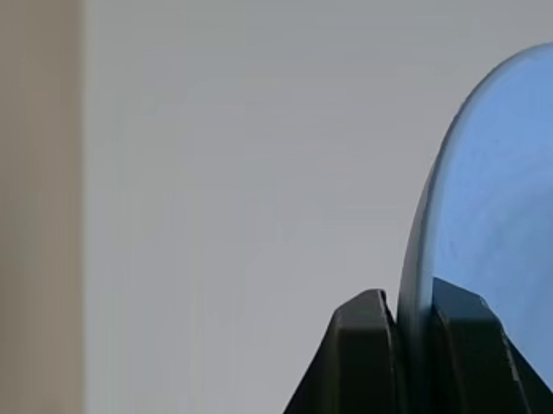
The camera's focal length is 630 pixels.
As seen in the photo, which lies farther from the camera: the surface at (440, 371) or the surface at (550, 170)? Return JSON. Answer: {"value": "surface at (550, 170)"}
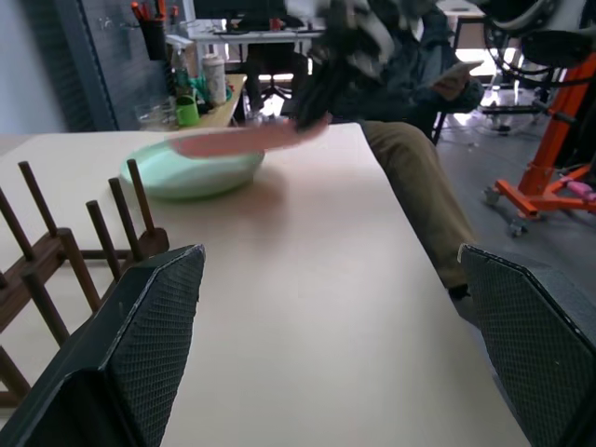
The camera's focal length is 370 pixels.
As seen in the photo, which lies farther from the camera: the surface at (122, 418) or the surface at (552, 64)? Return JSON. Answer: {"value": "surface at (552, 64)"}
